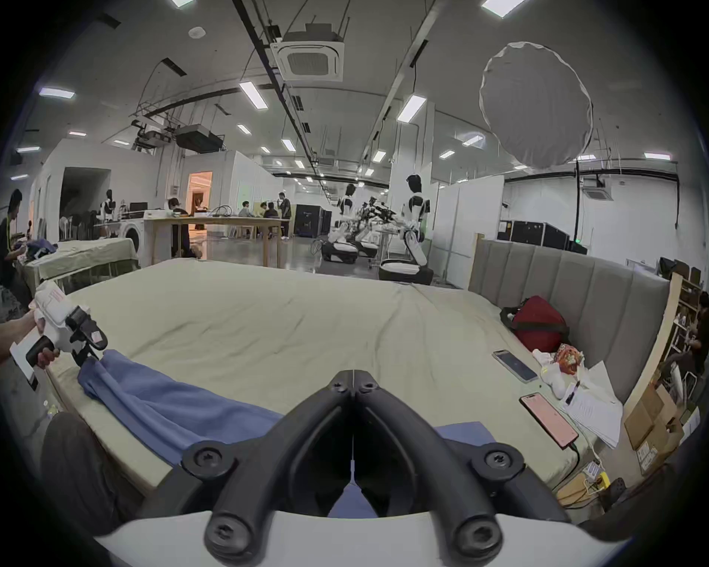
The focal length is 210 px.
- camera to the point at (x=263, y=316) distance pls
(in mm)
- 580 mm
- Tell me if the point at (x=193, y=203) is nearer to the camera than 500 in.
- yes
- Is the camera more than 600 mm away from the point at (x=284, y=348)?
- no
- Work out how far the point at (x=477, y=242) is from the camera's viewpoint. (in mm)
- 1165 mm
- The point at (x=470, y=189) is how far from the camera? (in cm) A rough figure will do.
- 277 cm
